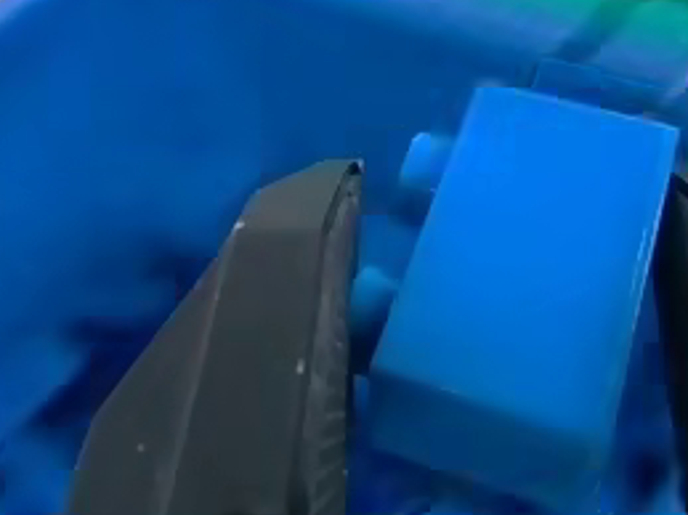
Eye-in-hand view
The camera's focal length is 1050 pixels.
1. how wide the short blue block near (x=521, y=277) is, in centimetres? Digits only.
1.9
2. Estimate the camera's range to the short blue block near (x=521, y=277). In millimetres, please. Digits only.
85
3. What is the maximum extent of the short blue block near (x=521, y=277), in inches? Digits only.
1.4
